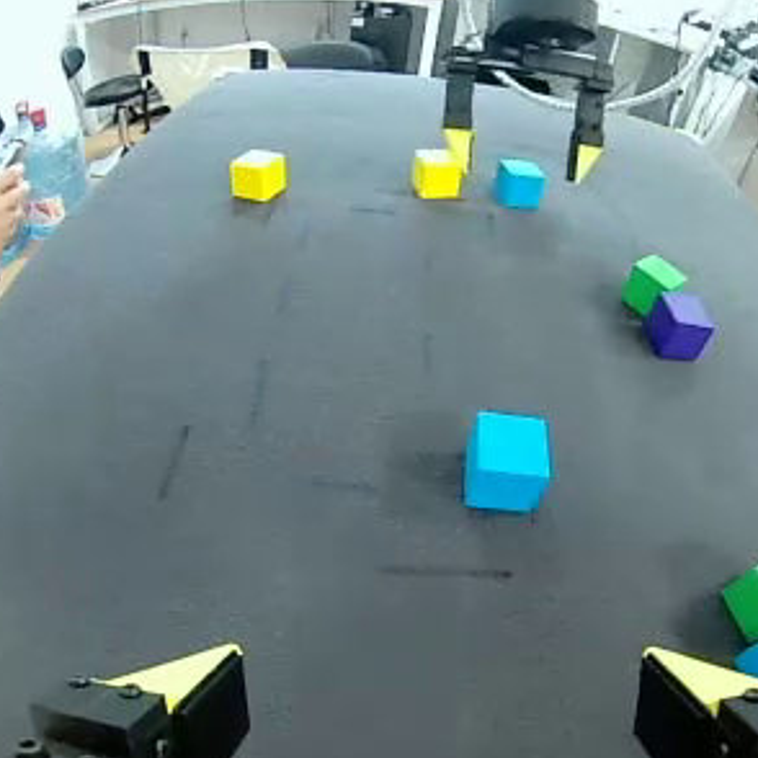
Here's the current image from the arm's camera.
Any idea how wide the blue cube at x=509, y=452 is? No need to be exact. 4 cm
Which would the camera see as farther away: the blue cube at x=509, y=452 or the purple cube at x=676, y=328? the purple cube
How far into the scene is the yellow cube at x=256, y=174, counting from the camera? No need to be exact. 34 cm
